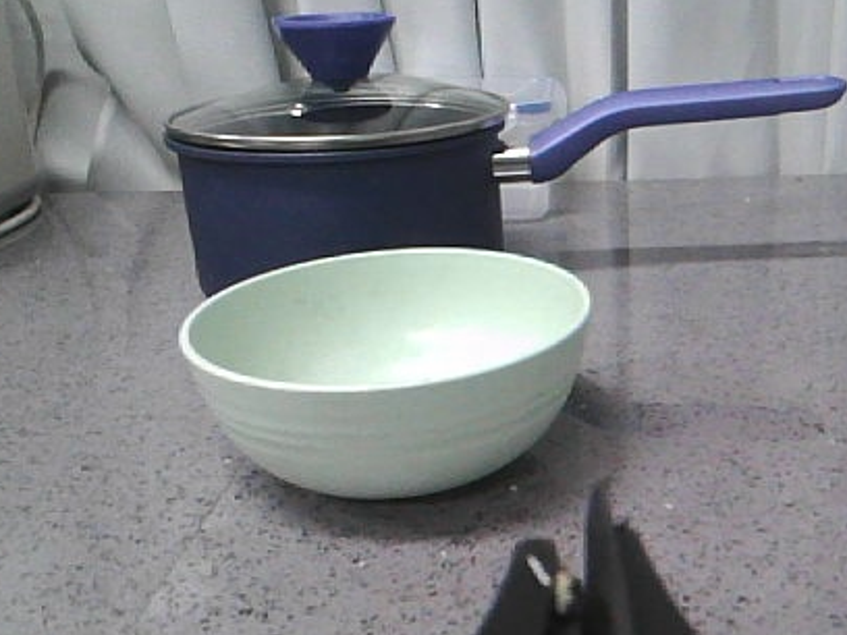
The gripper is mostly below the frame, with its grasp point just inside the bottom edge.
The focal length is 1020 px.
Prompt: How far are the fingers' ends from the bowl at (343, 357)? Measure in meters. Answer in a sentence.
Response: It's 0.291 metres.

